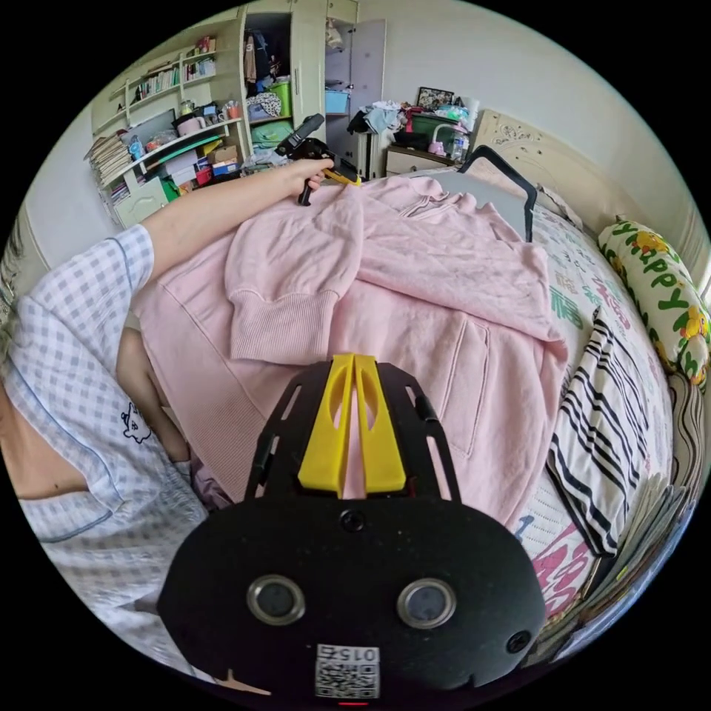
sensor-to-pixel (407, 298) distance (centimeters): 25.4
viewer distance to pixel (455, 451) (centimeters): 14.7
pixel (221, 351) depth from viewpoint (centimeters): 20.8
